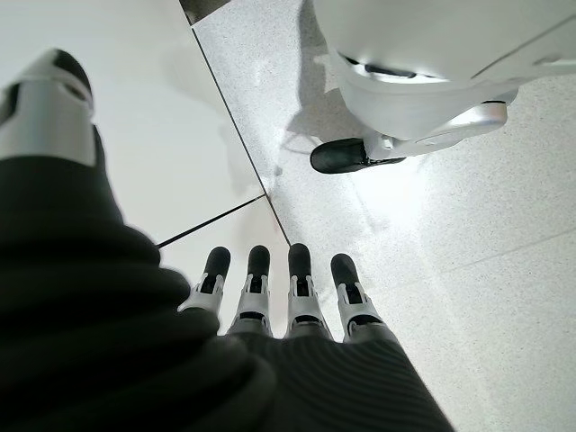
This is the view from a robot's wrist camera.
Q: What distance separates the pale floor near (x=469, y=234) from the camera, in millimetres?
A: 571 mm from the camera.
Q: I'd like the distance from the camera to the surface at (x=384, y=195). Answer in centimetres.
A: Looks like 58.0 cm.
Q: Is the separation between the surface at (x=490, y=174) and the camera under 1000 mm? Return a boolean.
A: true
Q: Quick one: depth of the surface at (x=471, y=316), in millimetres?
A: 585 mm or so.
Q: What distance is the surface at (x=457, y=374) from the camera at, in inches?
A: That's 23.1 in.
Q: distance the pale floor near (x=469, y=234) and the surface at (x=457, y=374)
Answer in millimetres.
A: Somewhere around 286 mm.
